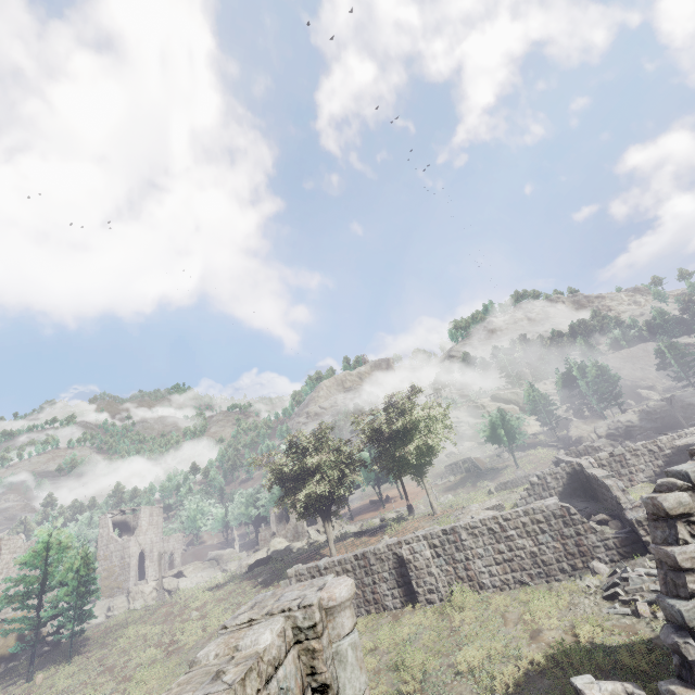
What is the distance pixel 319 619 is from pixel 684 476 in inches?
364

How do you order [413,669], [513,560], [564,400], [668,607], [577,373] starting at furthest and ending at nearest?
[564,400] > [577,373] > [513,560] > [413,669] > [668,607]

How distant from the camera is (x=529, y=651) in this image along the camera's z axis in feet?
38.5

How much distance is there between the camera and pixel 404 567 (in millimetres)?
17688

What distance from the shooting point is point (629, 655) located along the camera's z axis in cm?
1023

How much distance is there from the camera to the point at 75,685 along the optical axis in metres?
22.2

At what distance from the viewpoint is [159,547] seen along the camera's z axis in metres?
53.2

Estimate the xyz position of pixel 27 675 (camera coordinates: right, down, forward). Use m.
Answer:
(-23.31, 23.94, 25.33)

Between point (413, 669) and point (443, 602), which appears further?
point (443, 602)

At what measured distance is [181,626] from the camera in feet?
83.0

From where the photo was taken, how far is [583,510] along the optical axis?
20.7m

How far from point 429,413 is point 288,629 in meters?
25.7

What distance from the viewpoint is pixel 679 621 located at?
7395 mm

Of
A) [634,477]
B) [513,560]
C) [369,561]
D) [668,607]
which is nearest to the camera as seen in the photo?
[668,607]

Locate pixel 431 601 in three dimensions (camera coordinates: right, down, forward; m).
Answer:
(4.02, 12.10, 16.58)

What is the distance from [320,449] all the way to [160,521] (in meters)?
41.6

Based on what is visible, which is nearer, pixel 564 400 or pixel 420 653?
pixel 420 653

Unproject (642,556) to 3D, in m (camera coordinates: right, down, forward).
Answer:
(12.03, 8.53, 14.18)

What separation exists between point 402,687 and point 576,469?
59.0 ft

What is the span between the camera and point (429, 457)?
97.7 ft

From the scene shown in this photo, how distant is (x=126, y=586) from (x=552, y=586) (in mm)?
55142

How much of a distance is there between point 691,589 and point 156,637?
102 feet
